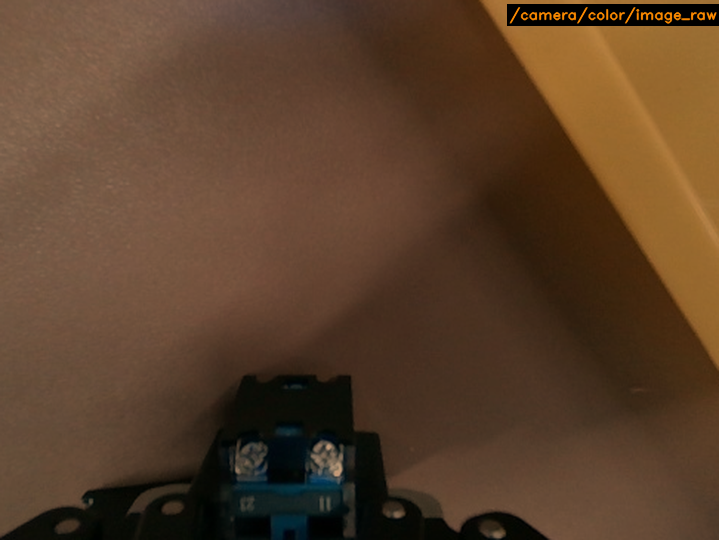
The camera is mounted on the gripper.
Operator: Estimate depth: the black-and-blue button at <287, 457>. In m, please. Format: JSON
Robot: {"answer_m": 0.125}
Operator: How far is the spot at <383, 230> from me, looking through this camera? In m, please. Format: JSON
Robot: {"answer_m": 0.144}
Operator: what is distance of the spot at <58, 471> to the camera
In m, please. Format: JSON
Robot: {"answer_m": 0.158}
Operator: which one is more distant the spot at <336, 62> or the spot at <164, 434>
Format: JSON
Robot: {"answer": "spot at <164, 434>"}
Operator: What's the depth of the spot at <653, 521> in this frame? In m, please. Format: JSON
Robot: {"answer_m": 0.176}
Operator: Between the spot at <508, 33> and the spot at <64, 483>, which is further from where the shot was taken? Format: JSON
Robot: {"answer": "spot at <64, 483>"}
